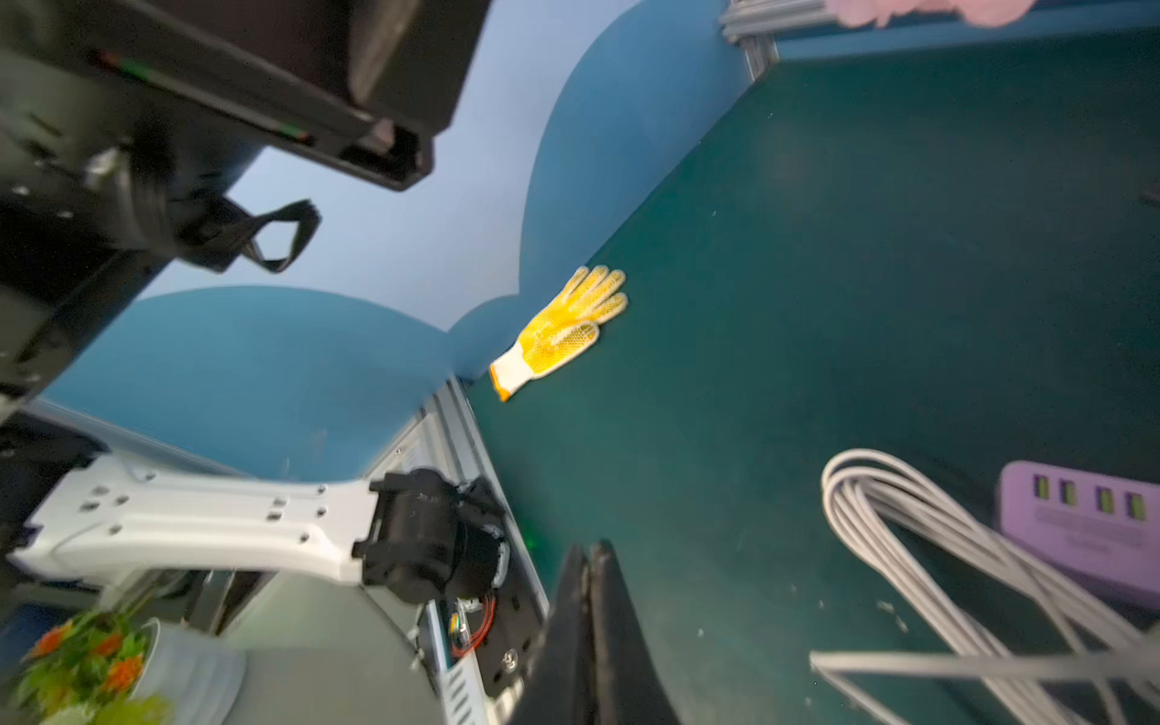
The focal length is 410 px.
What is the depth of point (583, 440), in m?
0.453
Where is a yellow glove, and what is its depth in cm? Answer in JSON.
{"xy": [562, 330], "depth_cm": 57.9}
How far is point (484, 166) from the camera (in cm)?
56.6
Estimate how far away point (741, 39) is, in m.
0.660
